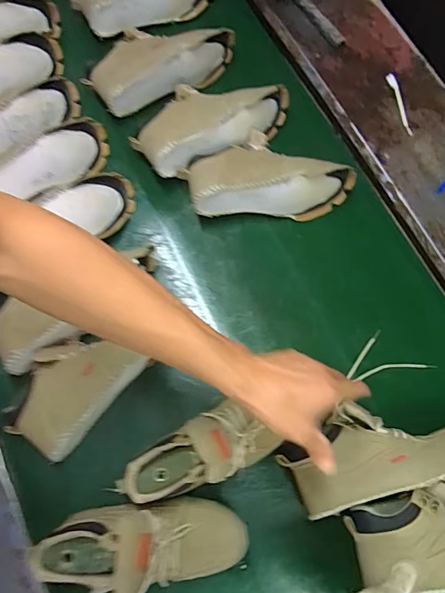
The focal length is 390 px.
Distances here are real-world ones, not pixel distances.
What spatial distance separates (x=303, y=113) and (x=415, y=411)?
638mm

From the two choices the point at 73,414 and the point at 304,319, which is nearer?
the point at 73,414

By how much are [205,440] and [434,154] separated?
67.4 cm

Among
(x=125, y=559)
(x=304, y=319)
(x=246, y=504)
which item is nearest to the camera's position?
(x=125, y=559)

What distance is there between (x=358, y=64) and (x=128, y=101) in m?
0.47

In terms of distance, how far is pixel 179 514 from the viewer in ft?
1.87

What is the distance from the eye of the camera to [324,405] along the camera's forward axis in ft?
1.35

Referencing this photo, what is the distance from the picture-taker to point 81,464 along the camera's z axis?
2.083 feet

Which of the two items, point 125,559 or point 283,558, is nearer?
point 125,559

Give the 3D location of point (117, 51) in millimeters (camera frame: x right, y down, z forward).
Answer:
(-212, -493, 794)

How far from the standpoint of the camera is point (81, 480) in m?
0.62

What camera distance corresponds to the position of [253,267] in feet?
2.40

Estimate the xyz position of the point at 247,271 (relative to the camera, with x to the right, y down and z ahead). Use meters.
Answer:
(0.047, -0.046, 0.730)

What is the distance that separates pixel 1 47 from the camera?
761 mm

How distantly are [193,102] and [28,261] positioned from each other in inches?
21.69

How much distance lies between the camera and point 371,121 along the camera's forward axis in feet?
2.56

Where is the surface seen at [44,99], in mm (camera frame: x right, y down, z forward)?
(-344, -381, 766)

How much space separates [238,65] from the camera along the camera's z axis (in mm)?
874

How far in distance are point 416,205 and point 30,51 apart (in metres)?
0.81

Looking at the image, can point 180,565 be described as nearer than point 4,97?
Yes

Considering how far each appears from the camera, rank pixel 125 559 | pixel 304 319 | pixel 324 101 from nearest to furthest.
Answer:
1. pixel 125 559
2. pixel 304 319
3. pixel 324 101

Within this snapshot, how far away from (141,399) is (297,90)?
711mm

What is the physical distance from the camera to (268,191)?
27.13 inches
